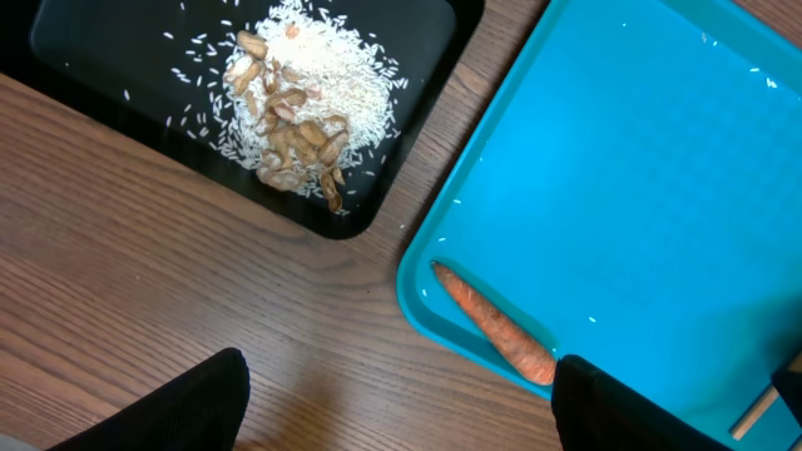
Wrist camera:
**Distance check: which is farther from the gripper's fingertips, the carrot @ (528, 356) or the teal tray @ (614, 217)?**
The teal tray.

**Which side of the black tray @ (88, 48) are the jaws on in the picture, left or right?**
Right.

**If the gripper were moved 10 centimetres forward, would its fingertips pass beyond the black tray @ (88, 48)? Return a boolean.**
False

